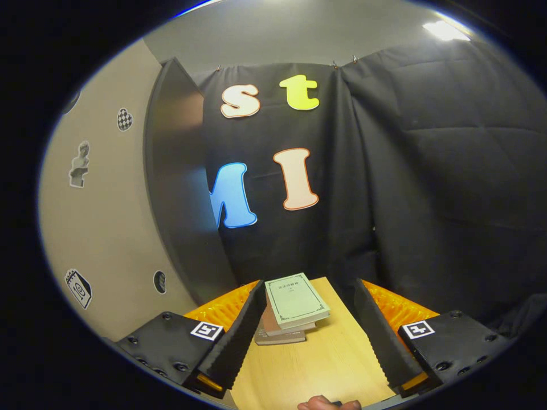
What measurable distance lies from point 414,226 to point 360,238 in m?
0.26

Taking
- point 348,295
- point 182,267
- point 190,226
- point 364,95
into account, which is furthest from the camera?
point 348,295

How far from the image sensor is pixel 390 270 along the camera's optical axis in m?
0.56

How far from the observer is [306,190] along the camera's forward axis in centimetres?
76.5

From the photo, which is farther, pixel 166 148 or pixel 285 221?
pixel 285 221

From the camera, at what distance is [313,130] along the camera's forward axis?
29.28 inches

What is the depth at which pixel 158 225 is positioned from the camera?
0.27 m

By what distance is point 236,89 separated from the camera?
0.69 meters

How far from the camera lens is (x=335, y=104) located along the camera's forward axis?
71.5 cm

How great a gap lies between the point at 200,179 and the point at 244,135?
331 millimetres

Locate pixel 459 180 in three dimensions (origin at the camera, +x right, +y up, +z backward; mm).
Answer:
(530, 91, -315)

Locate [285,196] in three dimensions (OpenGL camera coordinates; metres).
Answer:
(0.048, 0.039, -0.758)

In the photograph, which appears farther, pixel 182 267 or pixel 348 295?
pixel 348 295

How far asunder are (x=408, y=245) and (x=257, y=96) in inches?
37.45

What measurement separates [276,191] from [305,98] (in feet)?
1.74

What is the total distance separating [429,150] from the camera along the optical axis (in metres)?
0.40

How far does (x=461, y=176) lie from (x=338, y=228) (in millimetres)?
558

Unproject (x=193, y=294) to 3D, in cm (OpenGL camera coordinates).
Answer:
(-17.8, -20.5, -31.1)

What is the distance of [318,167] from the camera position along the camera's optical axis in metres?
0.76

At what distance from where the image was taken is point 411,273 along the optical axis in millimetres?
477

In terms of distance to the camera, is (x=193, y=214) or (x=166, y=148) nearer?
(x=166, y=148)

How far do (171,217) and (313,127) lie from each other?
0.70 meters

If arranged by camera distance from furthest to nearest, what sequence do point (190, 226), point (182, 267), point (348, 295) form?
point (348, 295), point (190, 226), point (182, 267)
